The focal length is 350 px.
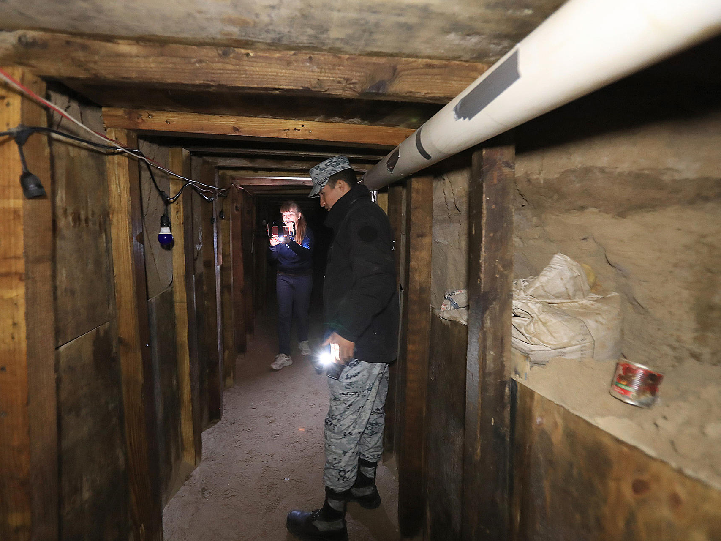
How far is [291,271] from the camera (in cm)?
463

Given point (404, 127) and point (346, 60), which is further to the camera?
point (404, 127)

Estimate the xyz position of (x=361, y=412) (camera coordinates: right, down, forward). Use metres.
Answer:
(0.00, 0.88, 2.19)

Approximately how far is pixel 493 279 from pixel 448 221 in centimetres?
96

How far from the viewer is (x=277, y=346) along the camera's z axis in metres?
5.34

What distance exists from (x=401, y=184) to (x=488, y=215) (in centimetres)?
141

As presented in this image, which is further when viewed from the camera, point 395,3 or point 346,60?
point 346,60

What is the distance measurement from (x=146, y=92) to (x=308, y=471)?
108 inches

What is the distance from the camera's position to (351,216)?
2.09 metres

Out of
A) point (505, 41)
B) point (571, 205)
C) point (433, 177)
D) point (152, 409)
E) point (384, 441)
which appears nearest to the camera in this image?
point (505, 41)

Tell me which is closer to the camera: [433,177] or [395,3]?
[395,3]

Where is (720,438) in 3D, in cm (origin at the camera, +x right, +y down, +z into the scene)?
(76, 36, 78)

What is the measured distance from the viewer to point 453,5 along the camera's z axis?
0.92 metres

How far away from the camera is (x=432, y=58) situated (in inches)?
48.6

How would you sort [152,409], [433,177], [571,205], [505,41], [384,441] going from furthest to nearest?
[384,441]
[433,177]
[152,409]
[571,205]
[505,41]

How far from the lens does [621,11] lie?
1.77 ft

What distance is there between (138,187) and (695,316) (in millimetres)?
2291

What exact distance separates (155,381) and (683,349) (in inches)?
98.8

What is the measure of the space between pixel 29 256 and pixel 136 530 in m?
1.61

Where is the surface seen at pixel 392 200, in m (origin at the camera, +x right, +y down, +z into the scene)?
(0.24, -0.55, 2.76)

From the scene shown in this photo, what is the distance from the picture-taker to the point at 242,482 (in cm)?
266

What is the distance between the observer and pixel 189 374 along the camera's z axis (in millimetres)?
2672

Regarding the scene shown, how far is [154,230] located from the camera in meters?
2.15
